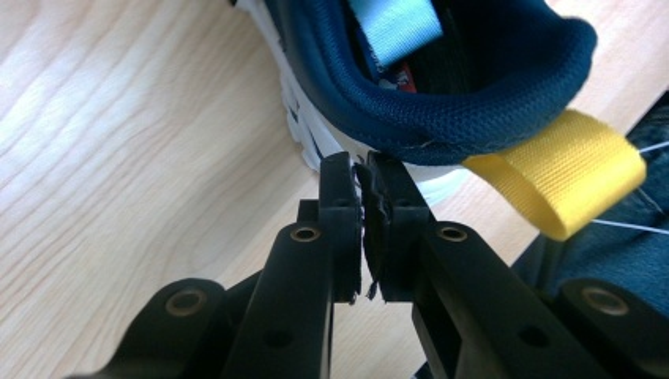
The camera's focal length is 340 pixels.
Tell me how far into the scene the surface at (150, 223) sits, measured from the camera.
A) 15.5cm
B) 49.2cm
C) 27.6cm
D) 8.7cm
A

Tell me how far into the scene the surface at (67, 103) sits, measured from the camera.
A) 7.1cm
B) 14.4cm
B

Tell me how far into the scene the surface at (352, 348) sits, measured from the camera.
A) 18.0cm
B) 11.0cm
A

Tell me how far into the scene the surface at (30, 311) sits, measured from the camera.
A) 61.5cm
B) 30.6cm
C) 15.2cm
C

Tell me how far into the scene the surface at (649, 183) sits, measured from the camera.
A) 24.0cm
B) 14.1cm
A

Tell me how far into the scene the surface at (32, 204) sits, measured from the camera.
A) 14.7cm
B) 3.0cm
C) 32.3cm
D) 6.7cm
A

